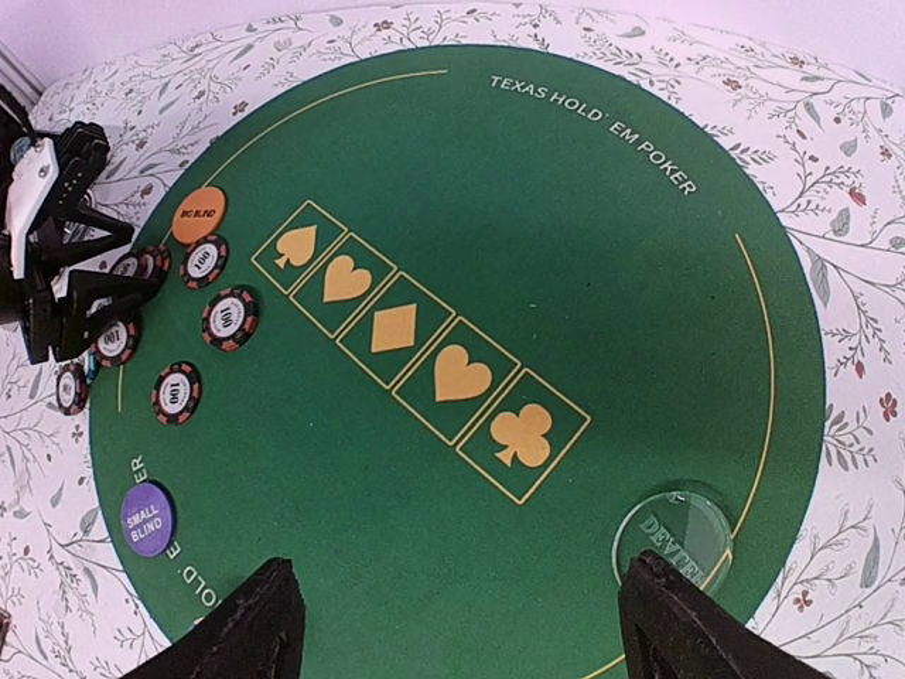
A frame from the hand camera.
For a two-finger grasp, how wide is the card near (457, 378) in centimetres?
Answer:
The card near (457, 378) has a width of 5.6 centimeters.
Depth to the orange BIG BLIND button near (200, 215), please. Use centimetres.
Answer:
The z-distance from the camera to the orange BIG BLIND button near (200, 215) is 31.2 centimeters.
